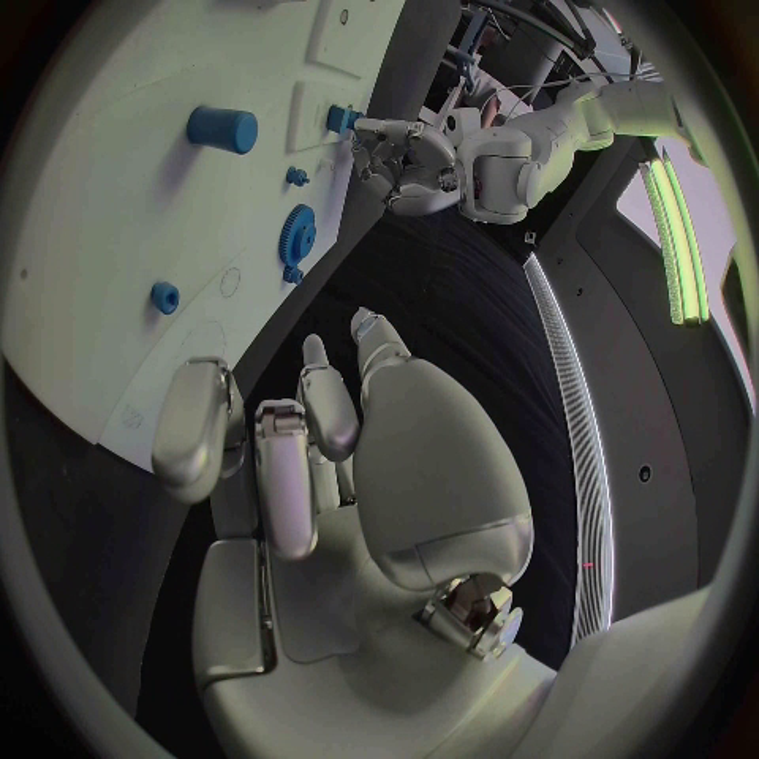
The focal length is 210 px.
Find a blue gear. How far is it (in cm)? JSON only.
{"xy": [299, 233], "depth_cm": 20.4}
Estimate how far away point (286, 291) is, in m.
0.27
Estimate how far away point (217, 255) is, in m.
0.12
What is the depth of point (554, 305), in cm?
159.6
